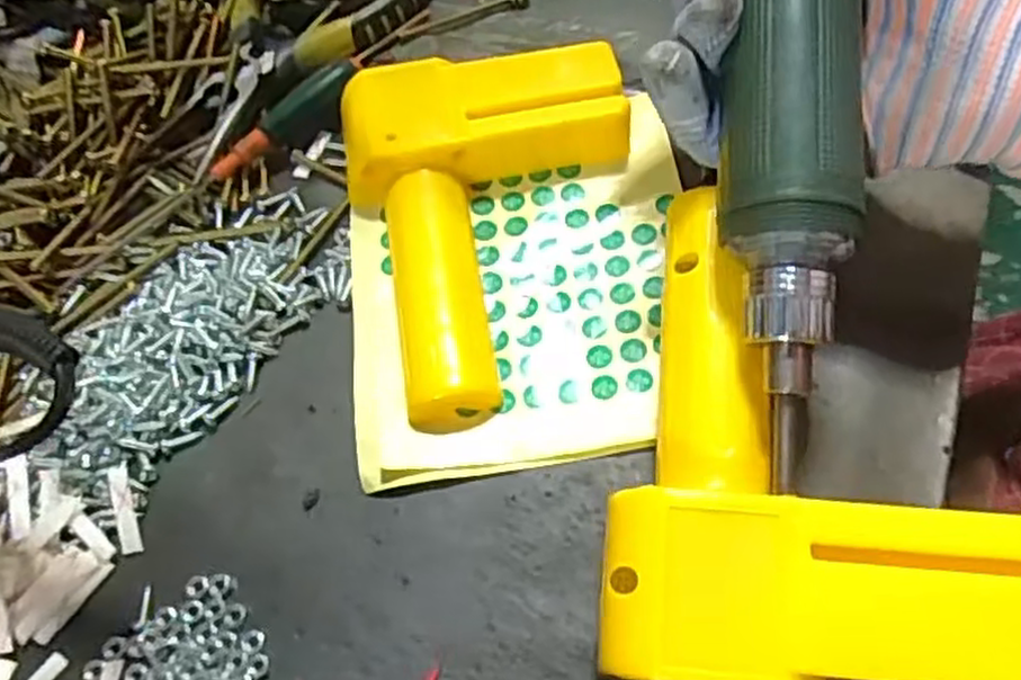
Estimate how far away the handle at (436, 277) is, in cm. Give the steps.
Opposite edges: (474, 59), (474, 425)
True span ≈ 13.7 cm
Span in pixels = 425 - 59 = 366 px
Focal length ≈ 820 px
Depth = focal length · true span / span in pixels = 820 · 13.7 / 366 = 30.7 cm
